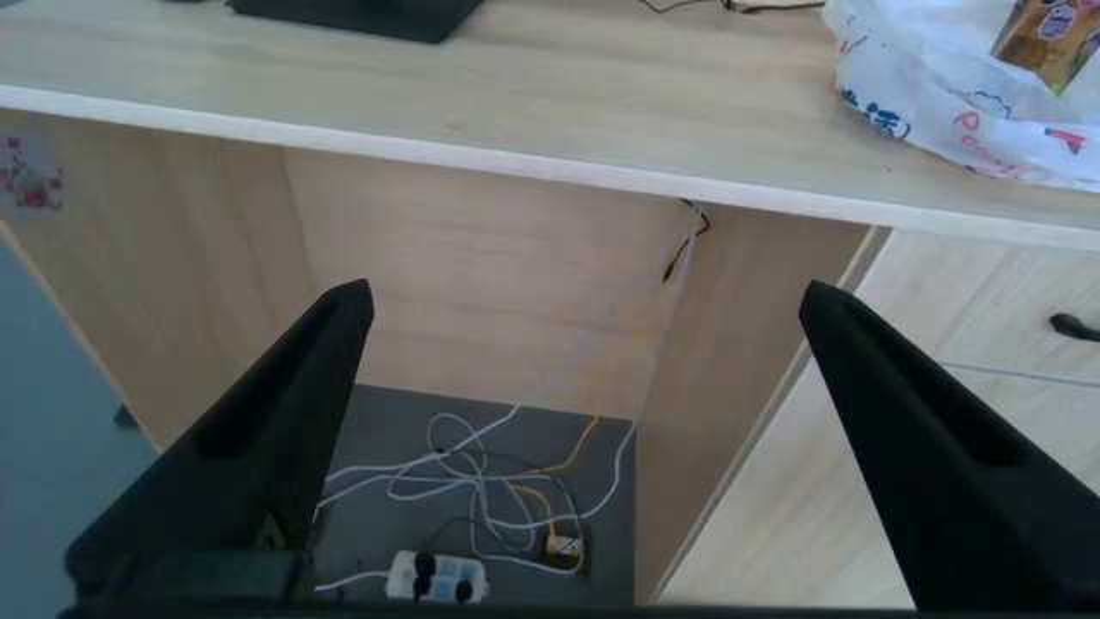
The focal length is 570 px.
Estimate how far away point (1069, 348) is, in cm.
47.9
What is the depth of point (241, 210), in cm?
84.3
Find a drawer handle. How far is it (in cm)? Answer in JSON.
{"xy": [1068, 324], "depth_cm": 45.3}
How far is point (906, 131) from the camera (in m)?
0.455
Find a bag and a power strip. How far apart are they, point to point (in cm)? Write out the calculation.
Bag: at (956, 102), depth ≈ 42.0 cm
Power strip: at (440, 578), depth ≈ 105.2 cm
Difference across the image ≈ 82.3 cm
Depth difference = 105.2 − 42.0 = 63.2 cm
Distance = √(difference across the image² + depth difference²) = √(82.3² + 63.2²) = 103.8 cm
